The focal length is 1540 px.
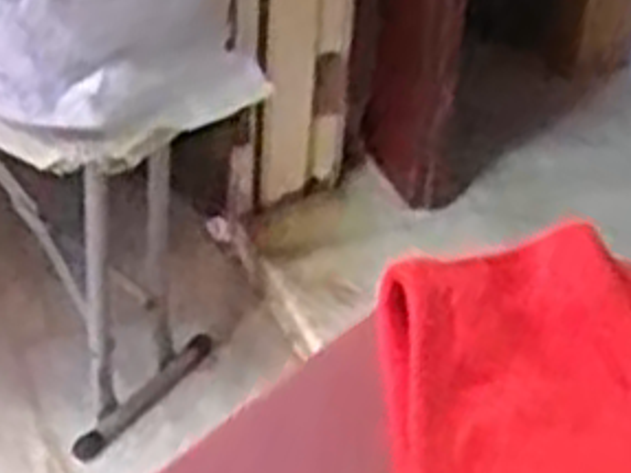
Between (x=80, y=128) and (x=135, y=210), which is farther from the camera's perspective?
(x=135, y=210)

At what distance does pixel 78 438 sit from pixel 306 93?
509 millimetres

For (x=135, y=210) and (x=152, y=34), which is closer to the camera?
(x=152, y=34)

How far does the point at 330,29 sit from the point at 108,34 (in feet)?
1.568

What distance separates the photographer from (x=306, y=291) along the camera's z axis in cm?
191.9

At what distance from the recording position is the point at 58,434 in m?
1.706

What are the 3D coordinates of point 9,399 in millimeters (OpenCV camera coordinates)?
(-349, 185, 1786)

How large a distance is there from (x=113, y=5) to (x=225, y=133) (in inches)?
15.41

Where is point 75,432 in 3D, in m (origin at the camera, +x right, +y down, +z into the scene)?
(-0.263, 0.213, 1.713)

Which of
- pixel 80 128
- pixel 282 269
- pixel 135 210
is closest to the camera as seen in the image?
pixel 80 128

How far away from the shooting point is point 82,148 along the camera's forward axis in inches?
56.13

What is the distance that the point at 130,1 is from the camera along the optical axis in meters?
1.399

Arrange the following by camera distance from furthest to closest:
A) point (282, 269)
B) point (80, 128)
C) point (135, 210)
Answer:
1. point (282, 269)
2. point (135, 210)
3. point (80, 128)

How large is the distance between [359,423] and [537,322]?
0.269ft

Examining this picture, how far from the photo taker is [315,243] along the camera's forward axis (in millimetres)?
1974

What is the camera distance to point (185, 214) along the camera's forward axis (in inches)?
73.17

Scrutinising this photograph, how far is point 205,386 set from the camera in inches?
67.45

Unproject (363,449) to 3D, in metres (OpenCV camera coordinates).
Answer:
(0.017, 0.072, 0.530)

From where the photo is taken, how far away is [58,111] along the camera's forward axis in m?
1.396

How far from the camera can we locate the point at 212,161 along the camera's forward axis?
181.5 centimetres

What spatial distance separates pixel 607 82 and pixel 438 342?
6.400ft

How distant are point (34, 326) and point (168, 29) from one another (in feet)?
1.994
